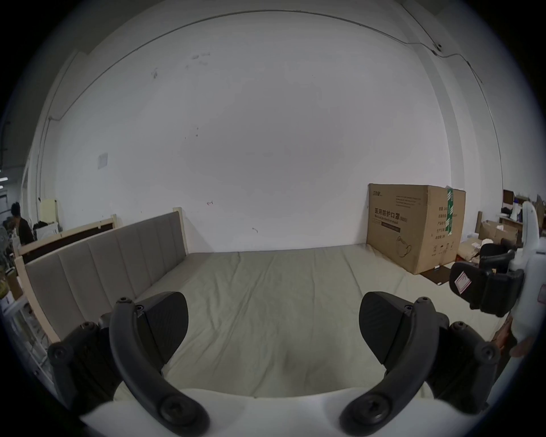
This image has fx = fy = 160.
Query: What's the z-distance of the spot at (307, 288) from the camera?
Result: 696 millimeters
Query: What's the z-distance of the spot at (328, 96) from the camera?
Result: 1011 millimeters
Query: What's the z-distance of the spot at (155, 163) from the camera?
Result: 1083 millimeters
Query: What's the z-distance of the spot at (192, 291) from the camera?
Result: 674 millimeters
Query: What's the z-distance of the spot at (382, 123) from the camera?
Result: 1034 millimeters
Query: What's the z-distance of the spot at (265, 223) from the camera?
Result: 1190 millimeters
